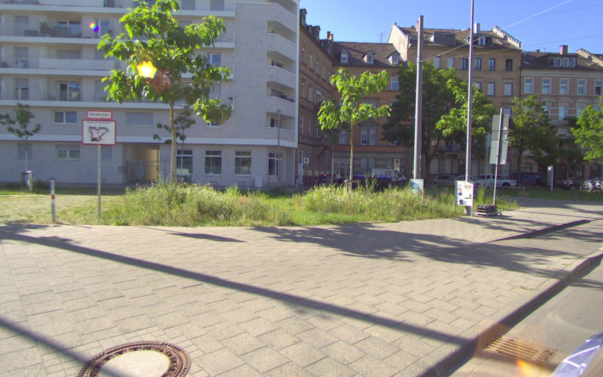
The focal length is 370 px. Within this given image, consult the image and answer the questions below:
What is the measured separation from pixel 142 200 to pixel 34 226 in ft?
10.4

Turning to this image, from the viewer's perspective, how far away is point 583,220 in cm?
1390

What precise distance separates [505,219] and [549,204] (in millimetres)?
9546

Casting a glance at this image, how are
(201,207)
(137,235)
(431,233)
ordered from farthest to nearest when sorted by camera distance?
(201,207), (431,233), (137,235)

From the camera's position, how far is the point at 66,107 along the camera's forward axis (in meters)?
32.3

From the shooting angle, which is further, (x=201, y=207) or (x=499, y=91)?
(x=499, y=91)

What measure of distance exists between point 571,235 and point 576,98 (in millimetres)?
54123

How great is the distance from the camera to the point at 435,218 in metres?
11.8

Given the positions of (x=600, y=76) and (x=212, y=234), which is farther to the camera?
(x=600, y=76)

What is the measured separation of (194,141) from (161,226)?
2643 centimetres

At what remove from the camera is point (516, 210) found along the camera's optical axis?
16.2 meters

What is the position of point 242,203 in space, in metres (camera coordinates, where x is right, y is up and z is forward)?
(-1.95, -0.46, 11.93)

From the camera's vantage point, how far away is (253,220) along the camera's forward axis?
932 centimetres

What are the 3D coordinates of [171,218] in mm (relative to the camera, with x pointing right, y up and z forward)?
(-3193, -712, 8826)

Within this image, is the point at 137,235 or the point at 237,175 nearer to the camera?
the point at 137,235

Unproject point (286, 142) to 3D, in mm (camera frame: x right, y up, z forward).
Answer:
(-1482, 4337, 35385)

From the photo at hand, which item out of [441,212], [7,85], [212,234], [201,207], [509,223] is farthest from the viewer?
[7,85]

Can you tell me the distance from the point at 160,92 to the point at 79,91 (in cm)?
2836

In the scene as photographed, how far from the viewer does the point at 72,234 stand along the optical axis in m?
6.86

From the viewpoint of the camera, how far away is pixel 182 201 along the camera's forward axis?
10.8m

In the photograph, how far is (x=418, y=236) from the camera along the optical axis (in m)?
8.49

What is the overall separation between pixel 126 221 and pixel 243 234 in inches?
119

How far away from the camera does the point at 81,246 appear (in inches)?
235
